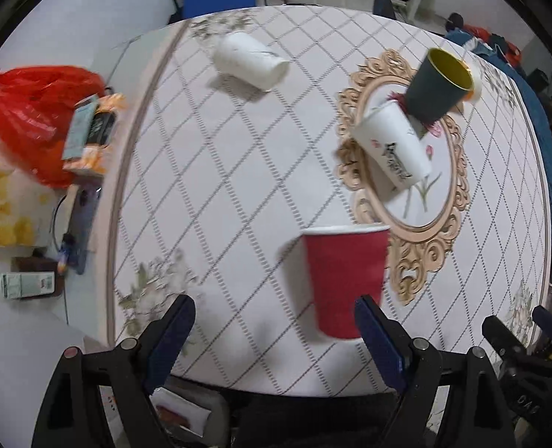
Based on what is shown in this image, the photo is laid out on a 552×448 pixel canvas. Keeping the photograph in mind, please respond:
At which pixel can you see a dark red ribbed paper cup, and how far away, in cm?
[346, 278], 18.2 cm

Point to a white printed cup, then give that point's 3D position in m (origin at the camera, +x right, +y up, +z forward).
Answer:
[392, 151], at (0.120, 0.076, 0.204)

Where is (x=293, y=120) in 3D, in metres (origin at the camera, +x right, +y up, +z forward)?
(0.023, 0.133, 0.271)

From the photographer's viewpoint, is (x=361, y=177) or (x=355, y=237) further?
(x=361, y=177)

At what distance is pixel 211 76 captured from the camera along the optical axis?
11.49 inches

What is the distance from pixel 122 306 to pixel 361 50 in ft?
1.811

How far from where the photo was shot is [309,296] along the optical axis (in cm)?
24.6

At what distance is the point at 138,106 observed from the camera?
299mm

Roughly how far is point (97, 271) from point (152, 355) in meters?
0.317

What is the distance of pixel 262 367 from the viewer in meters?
0.238

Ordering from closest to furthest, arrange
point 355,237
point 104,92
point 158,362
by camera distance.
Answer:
point 158,362 < point 355,237 < point 104,92

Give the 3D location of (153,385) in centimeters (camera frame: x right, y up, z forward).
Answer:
(-4.3, -5.7, 5.6)

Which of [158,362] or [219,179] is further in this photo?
[219,179]

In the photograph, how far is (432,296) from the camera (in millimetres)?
231

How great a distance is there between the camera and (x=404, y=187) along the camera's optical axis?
223mm

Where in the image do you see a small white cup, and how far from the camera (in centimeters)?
[251, 60], 23.0 centimeters

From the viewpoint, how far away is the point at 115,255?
273mm

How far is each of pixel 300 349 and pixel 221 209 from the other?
0.193 metres

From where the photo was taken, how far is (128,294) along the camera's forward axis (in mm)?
265

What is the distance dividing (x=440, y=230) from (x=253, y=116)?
0.288 metres
